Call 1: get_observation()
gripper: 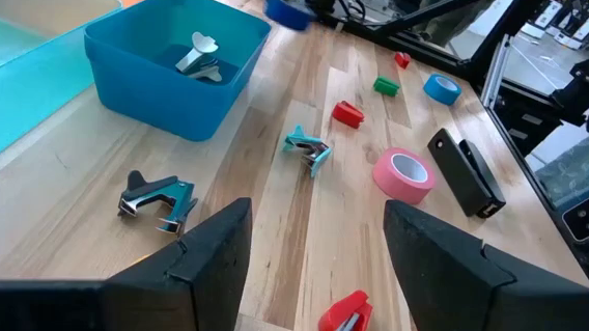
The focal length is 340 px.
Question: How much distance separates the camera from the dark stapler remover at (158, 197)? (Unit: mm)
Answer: 236 millimetres.

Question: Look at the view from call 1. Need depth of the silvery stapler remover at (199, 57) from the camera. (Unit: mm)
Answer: 370 millimetres.

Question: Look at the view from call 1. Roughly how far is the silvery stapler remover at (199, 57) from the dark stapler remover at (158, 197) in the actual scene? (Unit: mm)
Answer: 196 millimetres.

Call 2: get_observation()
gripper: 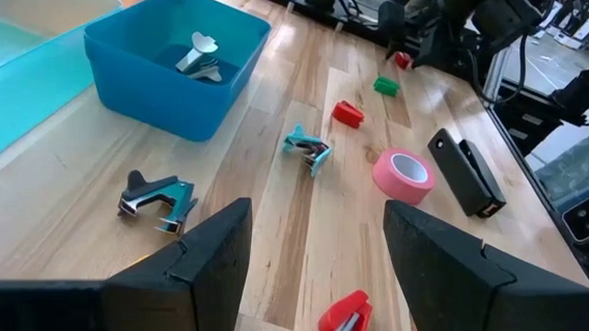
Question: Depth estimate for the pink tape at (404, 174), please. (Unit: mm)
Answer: 361 millimetres.

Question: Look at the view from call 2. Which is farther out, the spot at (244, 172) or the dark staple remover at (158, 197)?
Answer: The spot at (244, 172).

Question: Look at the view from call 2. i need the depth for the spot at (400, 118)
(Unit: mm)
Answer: 493 millimetres.

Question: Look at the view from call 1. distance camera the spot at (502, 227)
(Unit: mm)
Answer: 381 millimetres.

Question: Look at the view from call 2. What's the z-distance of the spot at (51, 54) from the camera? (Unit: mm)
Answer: 240 millimetres.

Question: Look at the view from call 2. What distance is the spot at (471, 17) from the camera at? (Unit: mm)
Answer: 523 millimetres.

